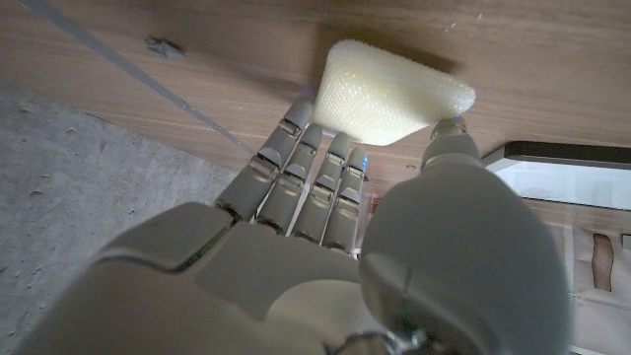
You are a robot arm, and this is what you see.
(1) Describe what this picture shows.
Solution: A grey robotic hand reaches toward a pale yellow, textured, sponge-like object on a wooden surface, with a speckled grey area to the left.
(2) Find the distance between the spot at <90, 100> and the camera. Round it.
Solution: 26 centimetres
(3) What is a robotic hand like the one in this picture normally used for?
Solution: It is normally used for grasping and handling objects.
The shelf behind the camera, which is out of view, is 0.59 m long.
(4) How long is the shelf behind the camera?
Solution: The shelf behind the camera is 0.59 m long.
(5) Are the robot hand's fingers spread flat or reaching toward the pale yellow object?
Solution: The fingers are reaching toward the pale yellow object.
